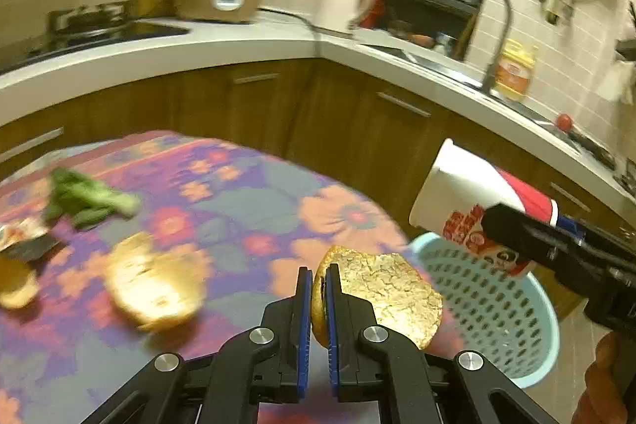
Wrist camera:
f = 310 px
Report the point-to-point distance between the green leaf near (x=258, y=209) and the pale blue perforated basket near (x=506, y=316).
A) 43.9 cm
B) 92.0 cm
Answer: A
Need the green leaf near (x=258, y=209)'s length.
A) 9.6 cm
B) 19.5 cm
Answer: A
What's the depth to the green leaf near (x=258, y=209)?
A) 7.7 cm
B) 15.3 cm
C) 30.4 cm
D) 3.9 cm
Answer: C
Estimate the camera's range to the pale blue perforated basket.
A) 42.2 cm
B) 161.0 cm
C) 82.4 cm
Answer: A
